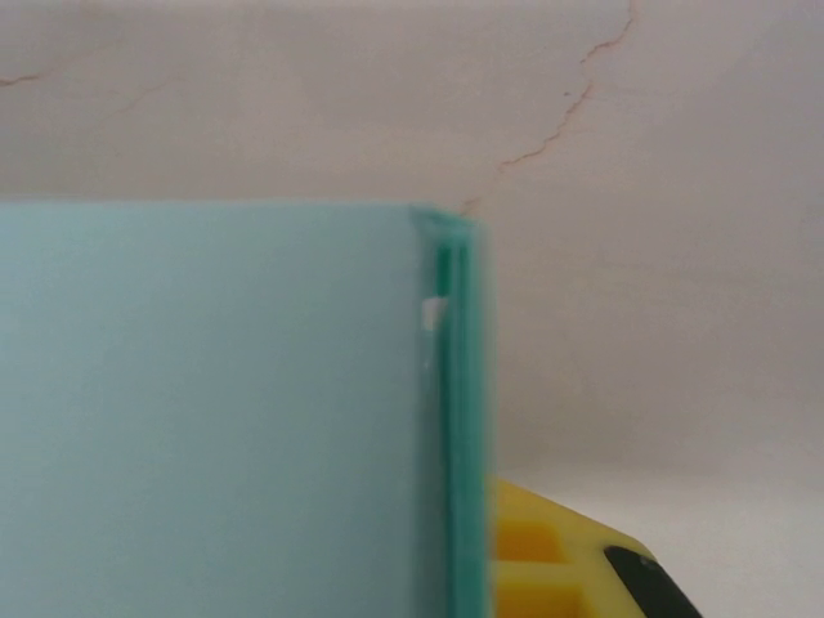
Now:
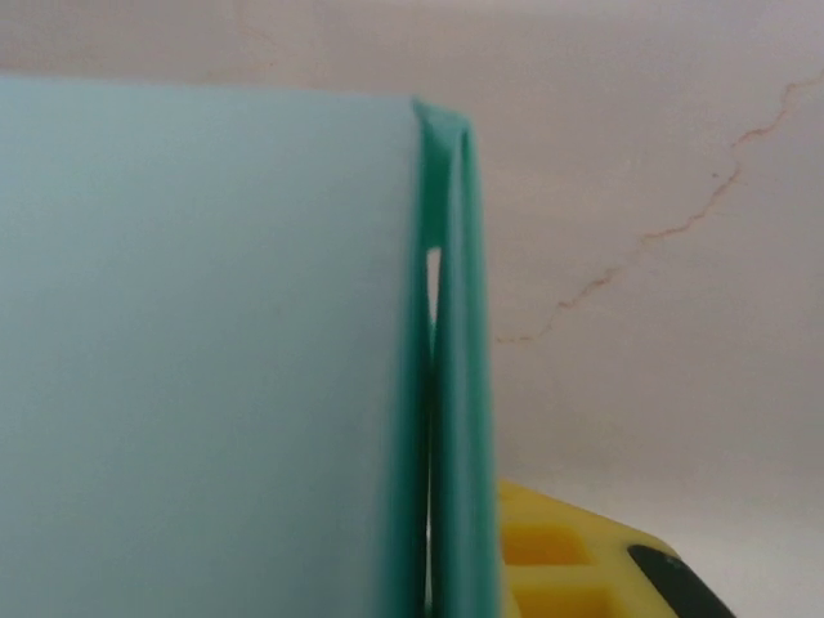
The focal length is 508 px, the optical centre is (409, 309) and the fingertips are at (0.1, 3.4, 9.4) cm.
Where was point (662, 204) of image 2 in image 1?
[515, 129]
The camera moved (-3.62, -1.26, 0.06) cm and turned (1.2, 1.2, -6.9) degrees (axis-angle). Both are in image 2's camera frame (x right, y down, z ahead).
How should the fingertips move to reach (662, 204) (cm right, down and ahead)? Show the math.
In image 1: (515, 129)
Lens distortion: small
With the camera's turn undone = (515, 129) rotated by (-1.2, -1.2, 6.9) degrees = (523, 155)
Disparity in x = 523 - 662 = -139 px
Pixels from centre = 523 - 409 = 114 px
Depth = (focal length × move right - pixels from centre × move ahead) / disparity = (508 × (-3.62) - 114 × 0.06) / (-139) = (-1838.96 - 6.84) / (-139) = -1845.8 / (-139) = 13.3 cm
Right of the camera = (x - centre x) × depth / focal length = (662 - 409) × 13.3 / 508 = 6.6 cm
Down from the camera = (y - centre y) × depth / focal length = (204 - 309) × 13.3 / 508 = -2.7 cm
From the fingertips = (right, down, depth) - fingertips = (6.6, -2.7, 13.3) - (0.1, 3.4, 9.4) = (6.5, -6.1, 3.9) cm
Between the fingers? no
